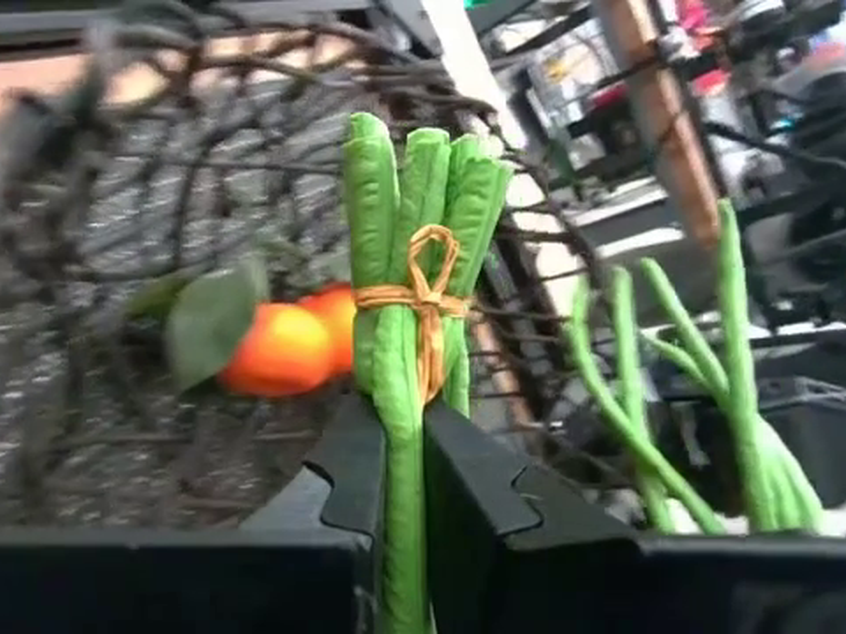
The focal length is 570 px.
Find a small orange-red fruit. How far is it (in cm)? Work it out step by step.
Pixel: (277, 367)
Opposite edges: (263, 396), (311, 311)
Apparent size = sqrt((311 - 263)**2 + (396 - 311)**2) = 98 px
Physical size ~ 3.9 cm
Distance = focal length * physical size / apparent size = 570 * 3.9 / 98 = 22.7 cm
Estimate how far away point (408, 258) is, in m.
0.10
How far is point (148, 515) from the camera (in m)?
0.20
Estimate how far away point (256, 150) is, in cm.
28.1
